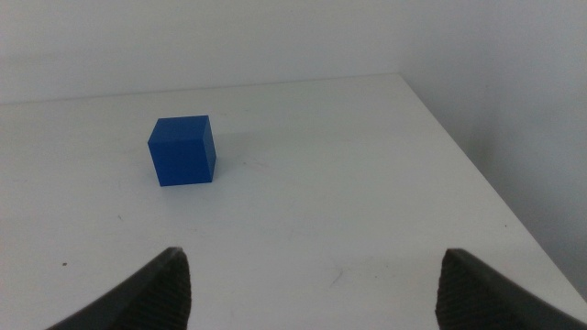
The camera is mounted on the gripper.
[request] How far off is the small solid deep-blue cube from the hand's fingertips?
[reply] 11.5 inches
